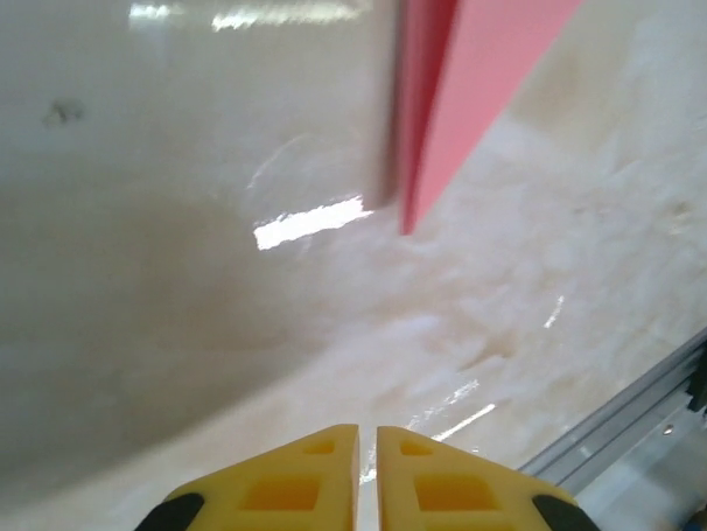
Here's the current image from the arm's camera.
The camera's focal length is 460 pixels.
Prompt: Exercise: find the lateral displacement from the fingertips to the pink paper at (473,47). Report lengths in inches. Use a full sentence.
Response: With respect to the gripper tips, the lateral displacement of the pink paper at (473,47) is 0.8 in to the right.

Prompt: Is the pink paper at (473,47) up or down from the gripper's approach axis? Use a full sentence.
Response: In gripper coordinates, pointing straight at the pink paper at (473,47) requires the gripper to move up.

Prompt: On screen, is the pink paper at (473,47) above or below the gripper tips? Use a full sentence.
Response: The pink paper at (473,47) appears above the gripper tips in the picture.

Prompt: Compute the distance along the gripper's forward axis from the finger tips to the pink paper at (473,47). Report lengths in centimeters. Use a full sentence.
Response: To be level with the pink paper at (473,47), the gripper must still advance 3.4 cm.

